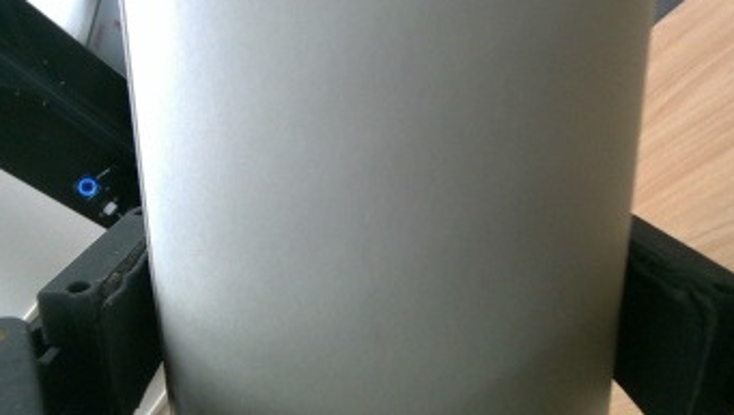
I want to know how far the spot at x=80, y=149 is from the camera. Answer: Close to 158.0 centimetres.
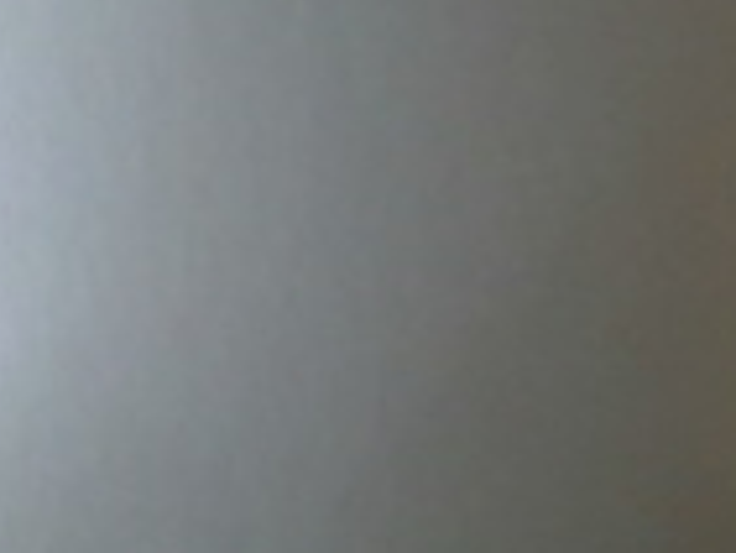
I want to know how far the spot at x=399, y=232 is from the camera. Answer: Close to 5.3 centimetres.
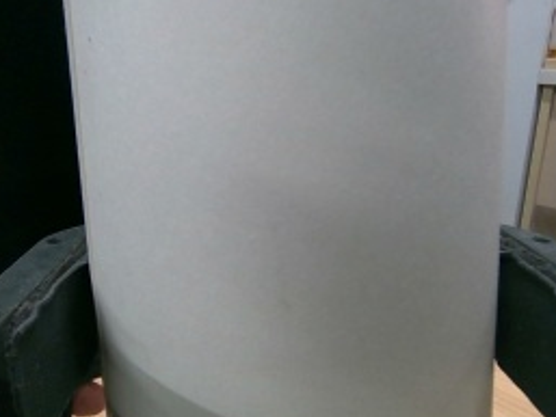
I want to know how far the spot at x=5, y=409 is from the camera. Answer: Close to 6.0 centimetres.
